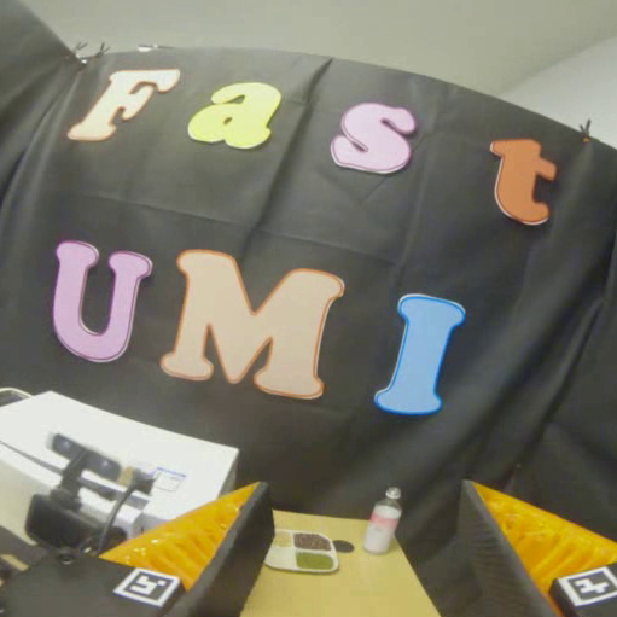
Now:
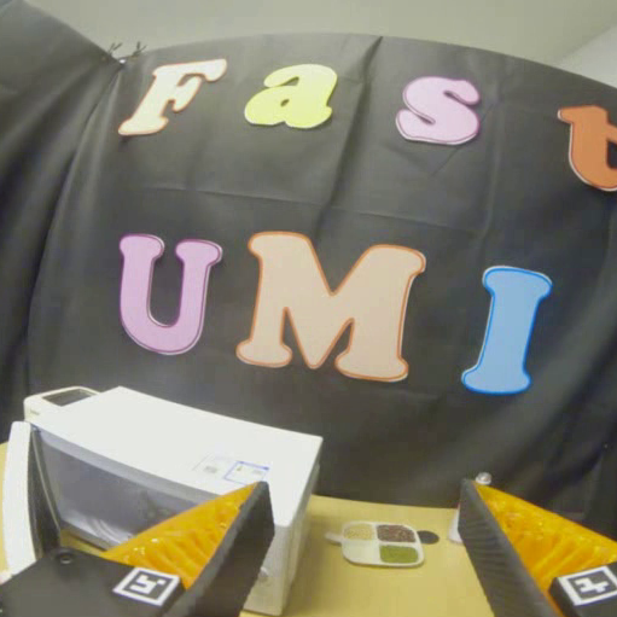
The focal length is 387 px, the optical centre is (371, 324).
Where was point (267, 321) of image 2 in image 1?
[191, 336]
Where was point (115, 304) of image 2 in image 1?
[48, 310]
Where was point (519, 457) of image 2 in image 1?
[430, 474]
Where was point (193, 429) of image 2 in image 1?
[119, 438]
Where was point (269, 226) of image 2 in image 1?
[199, 244]
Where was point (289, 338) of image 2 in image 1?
[211, 353]
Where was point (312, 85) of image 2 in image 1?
[256, 104]
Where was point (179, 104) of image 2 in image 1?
[128, 113]
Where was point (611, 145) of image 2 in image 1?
[540, 179]
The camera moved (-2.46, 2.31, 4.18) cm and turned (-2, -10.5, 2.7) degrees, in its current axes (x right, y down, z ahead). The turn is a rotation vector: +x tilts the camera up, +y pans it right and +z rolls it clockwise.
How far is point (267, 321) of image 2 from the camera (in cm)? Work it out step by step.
Same point in image 1: (191, 336)
Lens distortion: too large to triangulate
Estimated depth: about 78.4 cm
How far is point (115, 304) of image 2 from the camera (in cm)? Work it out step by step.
Same point in image 1: (48, 310)
Lens distortion: too large to triangulate
Estimated depth: about 77.4 cm
